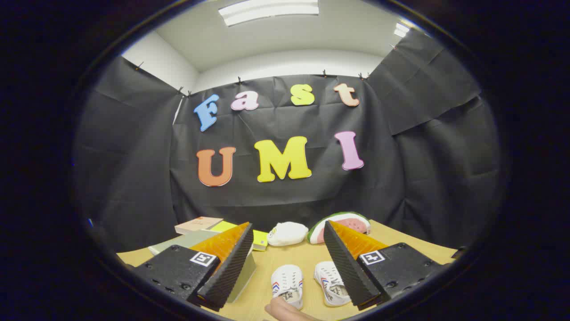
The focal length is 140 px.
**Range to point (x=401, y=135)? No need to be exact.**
About 82 cm from the camera.

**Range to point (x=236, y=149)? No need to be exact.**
About 96 cm from the camera.

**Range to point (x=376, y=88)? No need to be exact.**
About 100 cm from the camera.

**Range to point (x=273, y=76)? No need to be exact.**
About 121 cm from the camera.

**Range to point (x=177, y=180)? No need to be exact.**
About 84 cm from the camera.

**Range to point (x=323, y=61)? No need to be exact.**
About 125 cm from the camera.

